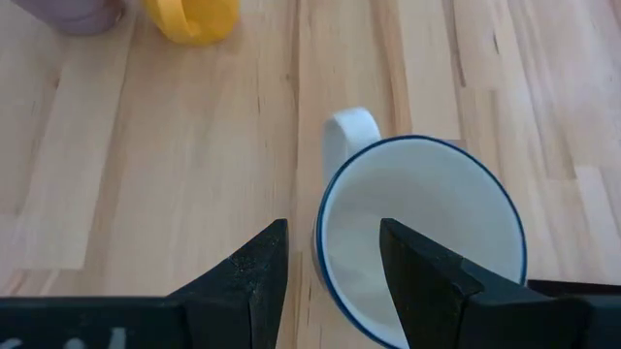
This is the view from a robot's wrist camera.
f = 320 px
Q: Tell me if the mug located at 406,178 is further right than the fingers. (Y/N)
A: Y
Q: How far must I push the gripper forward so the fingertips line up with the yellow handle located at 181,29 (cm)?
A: approximately 12.0 cm
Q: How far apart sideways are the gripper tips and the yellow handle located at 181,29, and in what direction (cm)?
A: 8.9 cm left
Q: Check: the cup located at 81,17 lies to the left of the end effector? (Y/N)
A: Y
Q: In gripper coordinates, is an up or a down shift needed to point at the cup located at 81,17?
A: up
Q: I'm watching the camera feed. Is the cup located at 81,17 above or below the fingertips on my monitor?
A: above
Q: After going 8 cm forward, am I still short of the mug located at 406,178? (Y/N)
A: N
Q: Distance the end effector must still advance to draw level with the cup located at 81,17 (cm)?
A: approximately 16.4 cm
